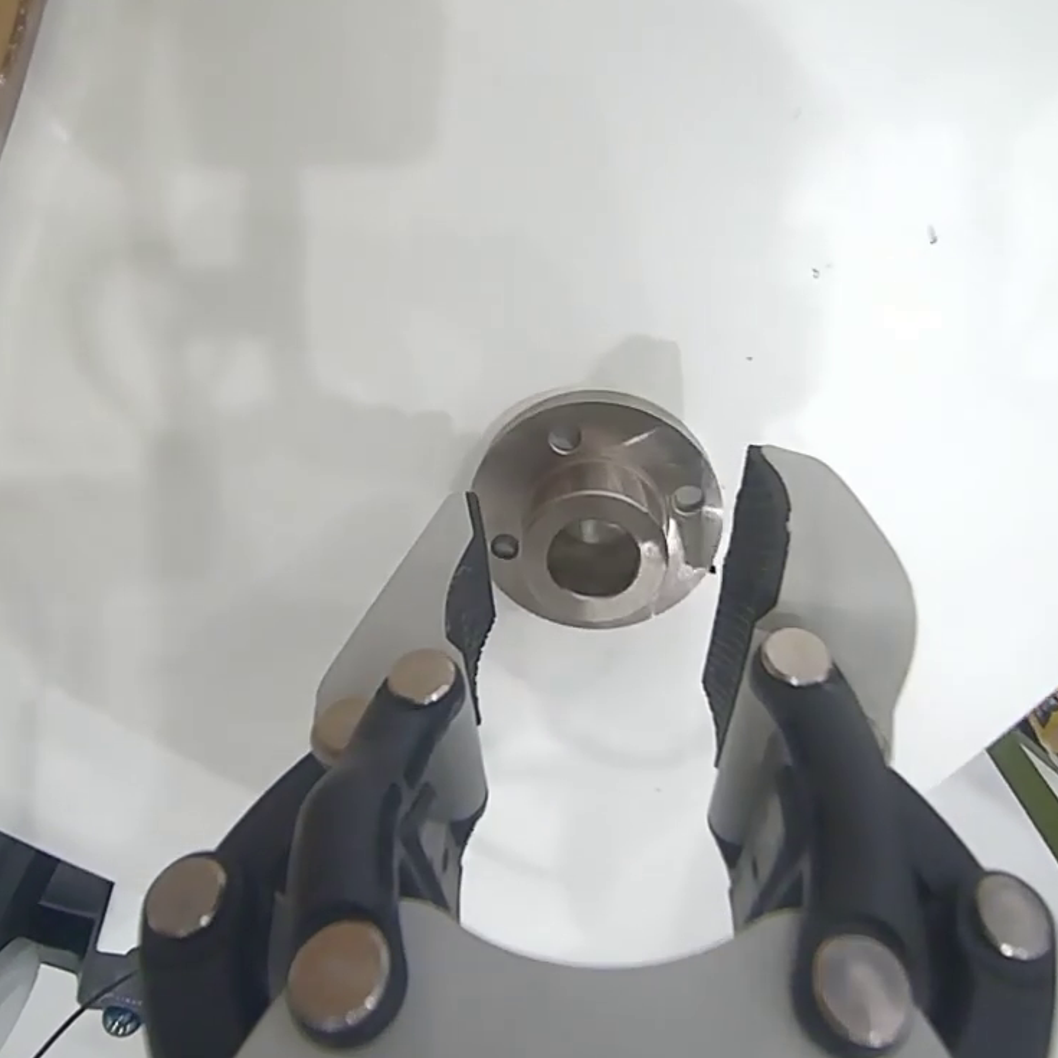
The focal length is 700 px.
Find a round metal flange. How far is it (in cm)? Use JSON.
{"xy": [600, 495], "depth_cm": 13.1}
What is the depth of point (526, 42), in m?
0.119
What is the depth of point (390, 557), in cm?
16.7
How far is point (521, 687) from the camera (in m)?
0.183
